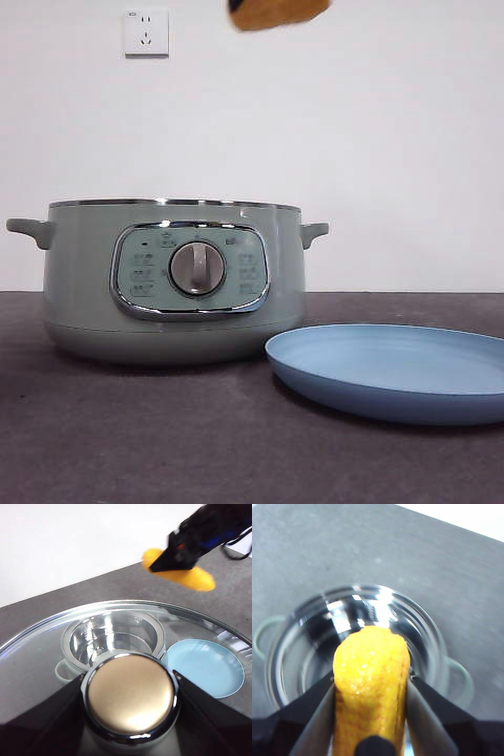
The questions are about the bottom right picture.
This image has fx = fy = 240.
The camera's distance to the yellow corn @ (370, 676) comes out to 10 cm.
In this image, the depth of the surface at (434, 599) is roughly 51 cm.
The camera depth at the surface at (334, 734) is 11 cm.
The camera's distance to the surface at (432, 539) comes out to 60 cm.
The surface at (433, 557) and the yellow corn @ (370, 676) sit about 53 cm from each other.
